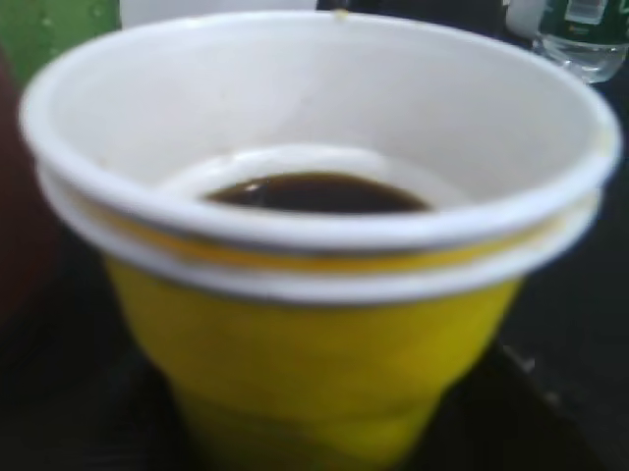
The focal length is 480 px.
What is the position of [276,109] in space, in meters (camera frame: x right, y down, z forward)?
(-0.008, -0.023, 0.099)

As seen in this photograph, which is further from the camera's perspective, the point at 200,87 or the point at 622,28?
the point at 622,28

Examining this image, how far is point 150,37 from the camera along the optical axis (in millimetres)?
81

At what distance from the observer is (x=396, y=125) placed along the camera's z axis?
9.8cm

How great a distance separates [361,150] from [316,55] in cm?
2.1

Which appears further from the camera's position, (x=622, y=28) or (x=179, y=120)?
(x=622, y=28)

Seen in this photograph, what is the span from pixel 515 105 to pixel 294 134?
43 millimetres

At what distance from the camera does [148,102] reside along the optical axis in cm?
8.3

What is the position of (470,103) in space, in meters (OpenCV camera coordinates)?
(0.028, -0.021, 0.087)

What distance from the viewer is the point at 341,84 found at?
98 mm

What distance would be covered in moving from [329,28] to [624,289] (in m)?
0.113

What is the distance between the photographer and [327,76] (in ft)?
0.318

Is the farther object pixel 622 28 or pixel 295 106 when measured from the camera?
pixel 622 28

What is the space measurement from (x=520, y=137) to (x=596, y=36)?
0.967ft

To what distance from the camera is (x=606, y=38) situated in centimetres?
31.1

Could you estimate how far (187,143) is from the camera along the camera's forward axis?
0.302 ft

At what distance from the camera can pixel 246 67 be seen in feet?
0.306

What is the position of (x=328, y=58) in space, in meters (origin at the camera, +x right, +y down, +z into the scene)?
(0.003, -0.032, 0.095)

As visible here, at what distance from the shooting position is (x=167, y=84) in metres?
0.085

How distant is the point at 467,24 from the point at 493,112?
156mm
